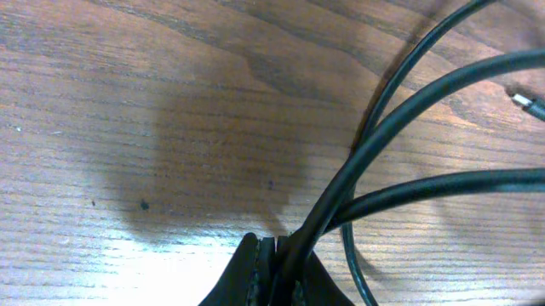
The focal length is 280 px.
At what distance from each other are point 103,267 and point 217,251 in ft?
0.137

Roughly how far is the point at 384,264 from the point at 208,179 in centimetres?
8.9

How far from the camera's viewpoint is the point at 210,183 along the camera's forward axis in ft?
0.344

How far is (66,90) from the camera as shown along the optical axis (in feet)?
0.297

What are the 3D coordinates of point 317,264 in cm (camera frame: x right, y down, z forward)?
(1.1, 2.9, 7.1)

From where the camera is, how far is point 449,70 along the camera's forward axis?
119mm

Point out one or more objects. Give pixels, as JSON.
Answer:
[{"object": "black cables", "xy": [366, 157]}]

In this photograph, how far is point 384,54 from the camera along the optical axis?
0.111 metres

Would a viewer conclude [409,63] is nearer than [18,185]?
No

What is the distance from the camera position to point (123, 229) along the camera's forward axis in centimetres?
10.1

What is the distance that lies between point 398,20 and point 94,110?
11.9 centimetres

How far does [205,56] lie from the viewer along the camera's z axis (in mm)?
98

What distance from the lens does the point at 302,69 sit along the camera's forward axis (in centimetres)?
10.6

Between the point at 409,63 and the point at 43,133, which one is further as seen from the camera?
the point at 409,63

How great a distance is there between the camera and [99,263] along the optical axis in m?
0.101

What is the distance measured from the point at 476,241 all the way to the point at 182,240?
0.140 m

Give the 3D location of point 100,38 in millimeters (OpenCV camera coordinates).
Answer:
(-58, -38, 90)
